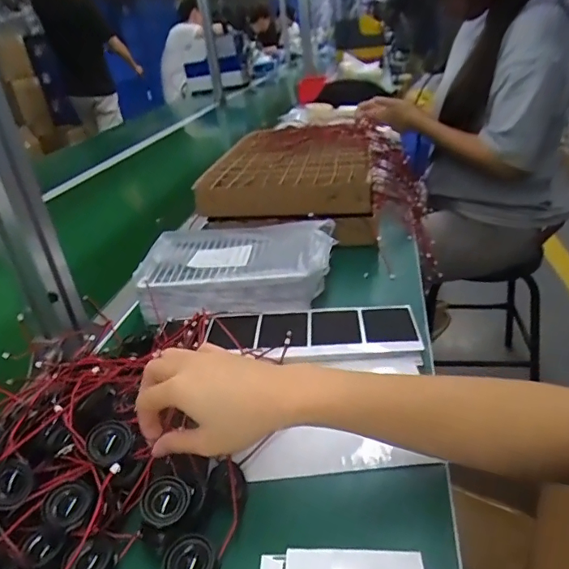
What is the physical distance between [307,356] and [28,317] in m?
0.272

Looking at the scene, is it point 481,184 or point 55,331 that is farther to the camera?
point 481,184

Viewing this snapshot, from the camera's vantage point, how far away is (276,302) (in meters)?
0.518

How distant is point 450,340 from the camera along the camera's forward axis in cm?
167.1

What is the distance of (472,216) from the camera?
1.109 meters

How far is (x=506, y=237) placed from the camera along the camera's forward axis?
111.1cm

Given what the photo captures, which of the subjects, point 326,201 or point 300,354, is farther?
point 326,201

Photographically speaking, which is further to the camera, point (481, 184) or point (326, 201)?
point (481, 184)

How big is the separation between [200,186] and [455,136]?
618 mm

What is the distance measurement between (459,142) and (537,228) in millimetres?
283

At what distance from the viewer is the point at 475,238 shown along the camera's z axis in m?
1.139

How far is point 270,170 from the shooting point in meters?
0.734

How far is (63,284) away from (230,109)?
2389 mm

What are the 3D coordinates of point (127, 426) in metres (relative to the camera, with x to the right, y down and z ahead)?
(-0.113, 0.102, 0.342)

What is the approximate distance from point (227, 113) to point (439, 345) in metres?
1.744

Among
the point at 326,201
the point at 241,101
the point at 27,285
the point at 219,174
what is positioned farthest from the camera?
the point at 241,101

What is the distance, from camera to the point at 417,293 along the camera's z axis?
1.898ft

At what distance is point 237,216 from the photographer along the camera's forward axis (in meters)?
0.678

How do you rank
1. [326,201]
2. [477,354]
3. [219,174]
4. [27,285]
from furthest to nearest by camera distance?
[477,354], [219,174], [326,201], [27,285]

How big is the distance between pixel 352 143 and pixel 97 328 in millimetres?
598

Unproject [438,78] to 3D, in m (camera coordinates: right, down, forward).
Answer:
(0.665, -0.893, 2.060)

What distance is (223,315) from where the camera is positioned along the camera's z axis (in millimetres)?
524

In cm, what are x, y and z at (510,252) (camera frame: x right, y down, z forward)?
(53.6, -7.6, 113.0)
